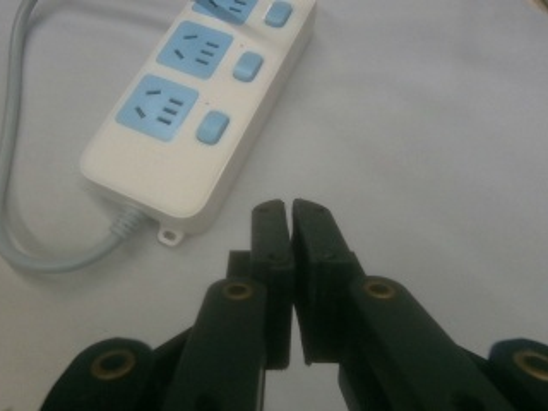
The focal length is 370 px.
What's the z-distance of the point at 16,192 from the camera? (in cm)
20.4 centimeters or so.
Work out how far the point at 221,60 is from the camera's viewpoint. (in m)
I'd say 0.204 meters.
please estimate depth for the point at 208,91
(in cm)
The camera is 19.6 centimeters from the point at 208,91.
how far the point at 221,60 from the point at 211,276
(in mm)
approx 117 millimeters
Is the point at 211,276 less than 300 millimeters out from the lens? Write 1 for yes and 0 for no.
1
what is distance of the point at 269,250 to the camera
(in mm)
Looks like 80 millimeters.
